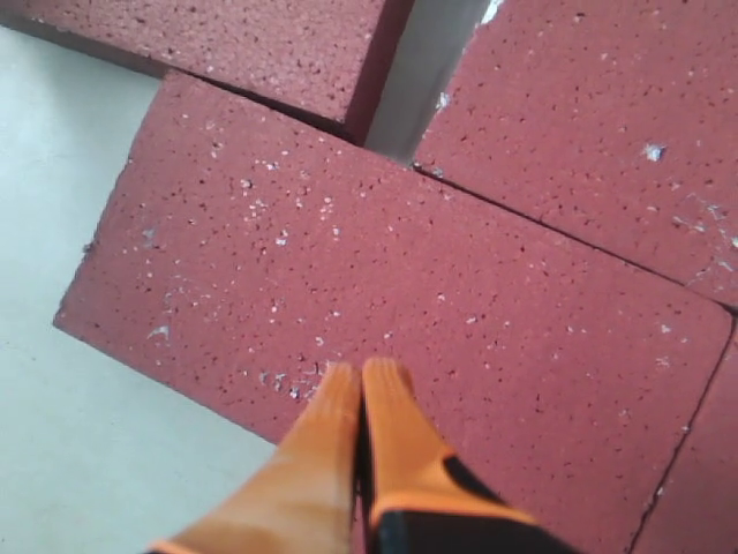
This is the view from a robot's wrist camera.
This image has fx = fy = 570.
Prompt: Tell me the distance between the camera and the point at (202, 484). Use mm. A rough figure will do.
Response: 277

Prompt: What's the camera's distance to the point at (626, 22) in mm? A rough figure will do.
Response: 210

Prompt: Hey, which is nearer the camera, the point at (125, 189) or the point at (383, 401)?
Response: point at (383, 401)

Prompt: i need the depth for the point at (532, 392)
Use mm. A rough figure will do.
Response: 209

Prompt: Is the gap between the camera and the point at (388, 94) smaller than 100 millimetres?
Response: no

Prompt: What is the distance between the camera and the point at (181, 119) in mm? A rough figure will do.
Response: 237

Prompt: How distant is the point at (202, 484) from the point at (383, 401) in mm? A rough figure will do.
Response: 216

